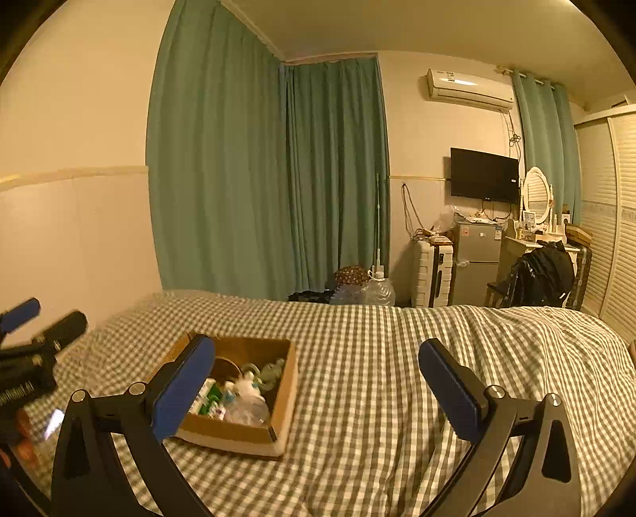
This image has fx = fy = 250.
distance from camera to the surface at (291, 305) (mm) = 695
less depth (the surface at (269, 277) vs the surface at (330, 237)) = surface at (269, 277)
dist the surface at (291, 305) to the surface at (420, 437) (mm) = 501
